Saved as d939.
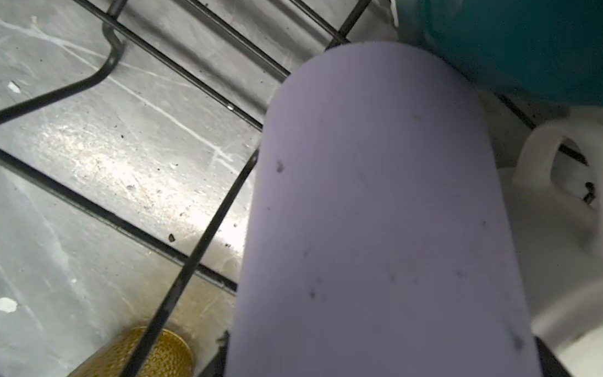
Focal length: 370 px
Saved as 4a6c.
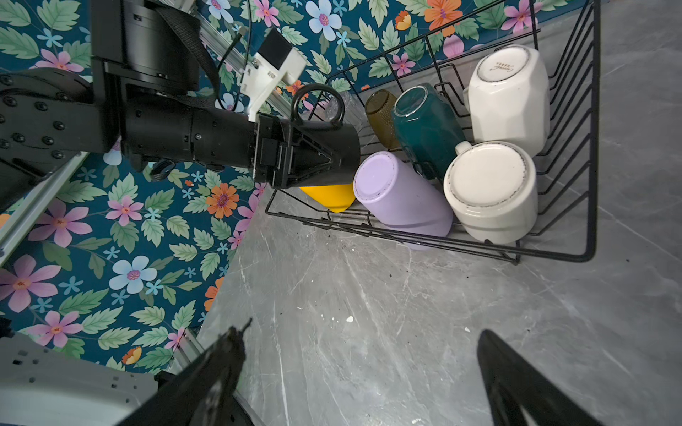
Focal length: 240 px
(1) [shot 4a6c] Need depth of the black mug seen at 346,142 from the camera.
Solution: The camera is 301mm from the black mug seen at 346,142.
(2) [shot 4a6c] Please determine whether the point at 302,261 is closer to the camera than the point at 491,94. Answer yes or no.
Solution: No.
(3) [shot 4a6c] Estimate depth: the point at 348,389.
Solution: That's 337mm.
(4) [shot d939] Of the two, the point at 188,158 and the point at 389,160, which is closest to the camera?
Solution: the point at 389,160
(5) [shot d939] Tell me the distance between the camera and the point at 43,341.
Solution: Estimated at 247mm.
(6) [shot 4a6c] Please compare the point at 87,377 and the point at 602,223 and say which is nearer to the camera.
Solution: The point at 602,223 sits closer.
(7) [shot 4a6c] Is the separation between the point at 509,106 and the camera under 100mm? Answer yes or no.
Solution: No.
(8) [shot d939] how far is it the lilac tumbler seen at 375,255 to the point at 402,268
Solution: 6mm or so.
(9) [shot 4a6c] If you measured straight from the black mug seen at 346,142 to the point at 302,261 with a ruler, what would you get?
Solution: They're about 301mm apart.
